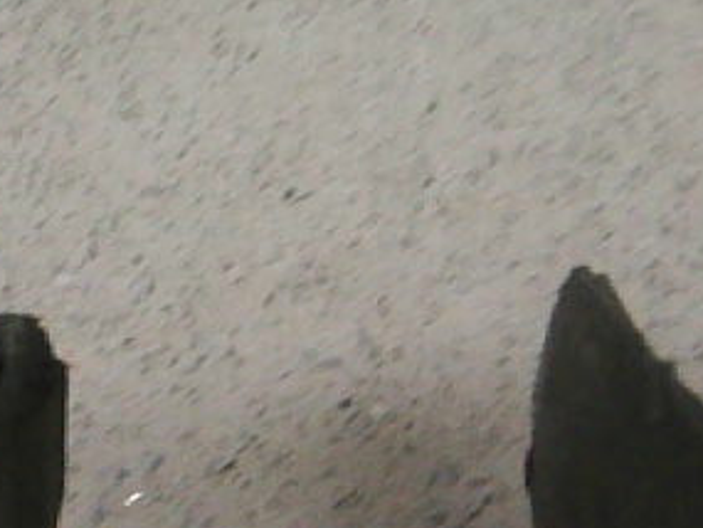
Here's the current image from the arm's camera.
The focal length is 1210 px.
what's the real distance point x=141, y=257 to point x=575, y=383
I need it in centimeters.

18.5

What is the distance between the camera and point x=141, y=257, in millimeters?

288

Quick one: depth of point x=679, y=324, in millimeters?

273

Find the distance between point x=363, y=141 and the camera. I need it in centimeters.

29.3

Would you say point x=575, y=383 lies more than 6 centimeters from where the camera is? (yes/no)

Yes.

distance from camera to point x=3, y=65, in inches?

12.1

